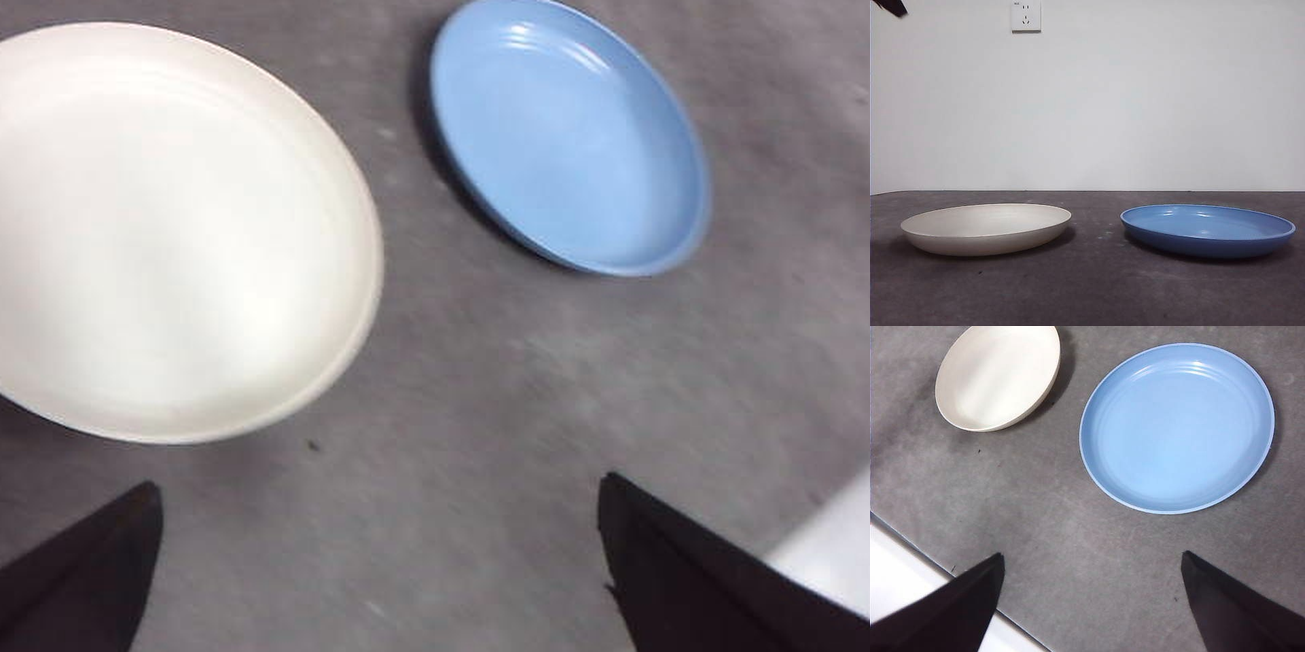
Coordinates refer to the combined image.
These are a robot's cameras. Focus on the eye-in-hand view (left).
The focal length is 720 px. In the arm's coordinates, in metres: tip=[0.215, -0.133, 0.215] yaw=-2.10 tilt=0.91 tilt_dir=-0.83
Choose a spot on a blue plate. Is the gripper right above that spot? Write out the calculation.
Blue plate: at (569, 131)
Going straight down, the gripper lands at: (209, 622)
Gap right in the picture ≈ 0.199 m
Gap up in the picture ≈ 0.307 m
Picture right, in the arm's axes = (cos(yaw), sin(yaw)) = (cos(-2.10), sin(-2.10)) = (-0.505, -0.863)
Picture up, in the arm's axes = (-sin(yaw), cos(yaw)) = (0.863, -0.505)
Move = gap right × picture right + gap up × picture up = 0.199 × (-0.505, -0.863) + 0.307 × (0.863, -0.505) = (0.164, -0.327) m
Goal = tip + move = (0.215, -0.133) + (0.164, -0.327) = (0.379, -0.460) m
Distance to move = √(0.164² + (-0.327)²) = 0.366 m
Lined up (within 0.02 m)? 0.366 ≥ 0.02, so no
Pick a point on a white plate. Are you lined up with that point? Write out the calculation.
White plate: at (132, 228)
Going straight down, the gripper lands at: (209, 622)
Gap right in the picture ≈ -0.055 m
Gap up in the picture ≈ 0.165 m
Picture right, in the arm's axes = (cos(yaw), sin(yaw)) = (cos(-2.10), sin(-2.10)) = (-0.505, -0.863)
Picture up, in the arm's axes = (-sin(yaw), cos(yaw)) = (0.863, -0.505)
Move = gap right × picture right + gap up × picture up = -0.055 × (-0.505, -0.863) + 0.165 × (0.863, -0.505) = (0.170, -0.036) m
Goal = tip + move = (0.215, -0.133) + (0.170, -0.036) = (0.385, -0.169) m
Distance to move = √(0.170² + (-0.036)²) = 0.174 m
Lined up (within 0.02 m)? 0.174 ≥ 0.02, so no
